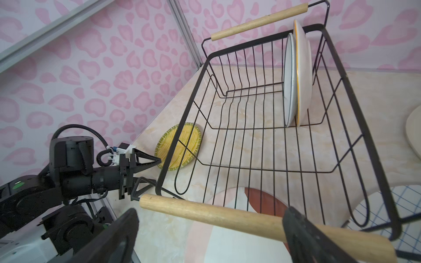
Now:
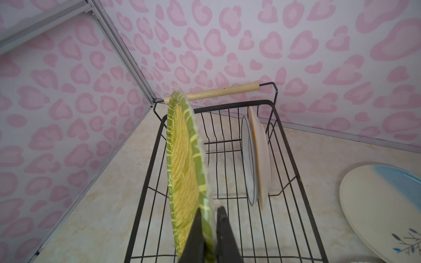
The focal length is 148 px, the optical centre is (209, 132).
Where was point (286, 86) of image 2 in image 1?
[343, 15]
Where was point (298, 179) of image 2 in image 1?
[344, 79]
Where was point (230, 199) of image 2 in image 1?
[266, 131]
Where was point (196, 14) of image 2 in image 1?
out of view
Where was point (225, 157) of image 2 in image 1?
[264, 99]
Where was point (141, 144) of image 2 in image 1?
[188, 95]
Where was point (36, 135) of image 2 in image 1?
[118, 76]
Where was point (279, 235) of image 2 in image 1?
[317, 160]
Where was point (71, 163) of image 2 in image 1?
[137, 105]
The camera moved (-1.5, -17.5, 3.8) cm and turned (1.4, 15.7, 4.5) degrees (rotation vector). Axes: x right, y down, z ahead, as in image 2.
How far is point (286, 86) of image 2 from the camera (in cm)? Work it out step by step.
Match in image 1: (343, 15)
Lens distortion: small, but non-square pixels can throw off triangulation
Estimated depth ≈ 43.8 cm
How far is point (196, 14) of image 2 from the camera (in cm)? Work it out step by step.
Match in image 1: out of view, so can't triangulate
Estimated depth ≈ 39.7 cm
